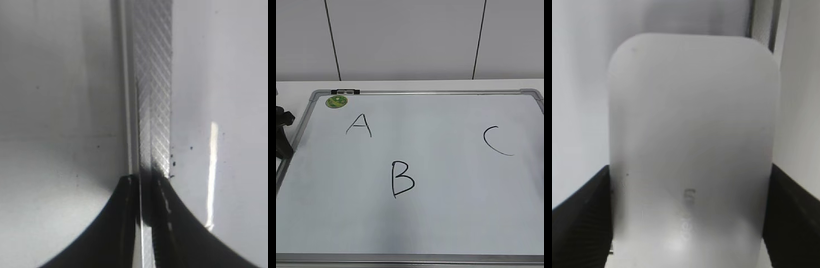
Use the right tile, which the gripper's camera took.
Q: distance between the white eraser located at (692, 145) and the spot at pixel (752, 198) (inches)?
1.2 inches
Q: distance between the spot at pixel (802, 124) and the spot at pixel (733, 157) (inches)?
3.6 inches
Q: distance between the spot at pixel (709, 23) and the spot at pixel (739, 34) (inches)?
0.7 inches
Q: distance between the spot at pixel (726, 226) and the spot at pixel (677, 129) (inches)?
1.7 inches
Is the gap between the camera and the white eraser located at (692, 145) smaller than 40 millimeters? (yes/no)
no
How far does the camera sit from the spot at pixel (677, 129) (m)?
0.099 meters
